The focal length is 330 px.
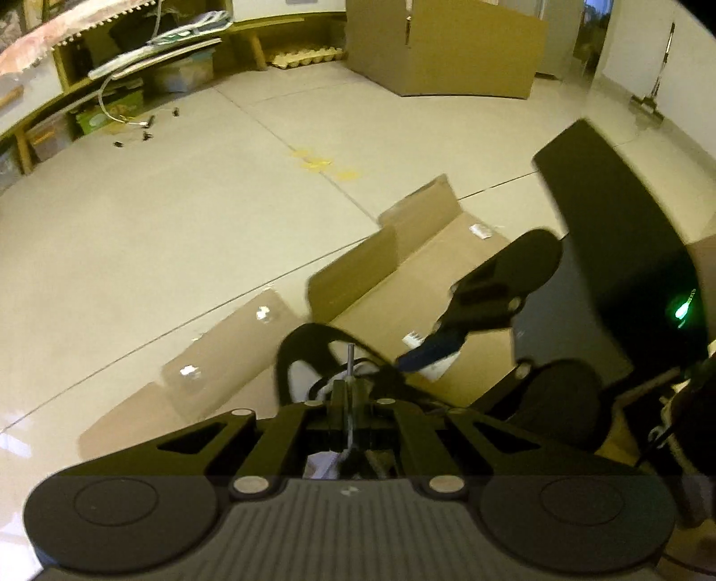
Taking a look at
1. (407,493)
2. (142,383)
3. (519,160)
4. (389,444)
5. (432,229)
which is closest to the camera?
(407,493)

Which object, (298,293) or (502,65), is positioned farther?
(502,65)

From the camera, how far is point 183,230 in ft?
1.422

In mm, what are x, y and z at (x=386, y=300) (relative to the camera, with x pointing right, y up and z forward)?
(41, 9, 362)

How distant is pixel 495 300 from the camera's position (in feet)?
0.577

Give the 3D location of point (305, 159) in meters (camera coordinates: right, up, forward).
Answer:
(-0.076, 0.262, 0.541)

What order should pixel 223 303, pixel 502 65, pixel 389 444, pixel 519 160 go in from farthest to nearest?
pixel 502 65 → pixel 519 160 → pixel 223 303 → pixel 389 444

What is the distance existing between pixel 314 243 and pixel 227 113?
1.853ft

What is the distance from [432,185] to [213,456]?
42.0cm

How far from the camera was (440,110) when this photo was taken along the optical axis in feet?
2.370

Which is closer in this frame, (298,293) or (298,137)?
(298,293)

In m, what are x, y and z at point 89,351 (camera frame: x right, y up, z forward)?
(-0.318, -0.054, 0.313)

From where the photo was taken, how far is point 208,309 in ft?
1.165

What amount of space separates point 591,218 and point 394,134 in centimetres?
63.4

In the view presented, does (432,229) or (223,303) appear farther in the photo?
(432,229)

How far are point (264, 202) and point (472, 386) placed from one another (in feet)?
1.239

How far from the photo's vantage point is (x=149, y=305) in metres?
0.356

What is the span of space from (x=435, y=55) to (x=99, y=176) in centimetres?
89.1

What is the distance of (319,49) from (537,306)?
1.334 m

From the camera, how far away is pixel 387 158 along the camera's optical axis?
549 mm

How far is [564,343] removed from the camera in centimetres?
12.0

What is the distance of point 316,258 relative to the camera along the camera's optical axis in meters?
0.401

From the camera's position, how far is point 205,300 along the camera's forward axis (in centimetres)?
36.2
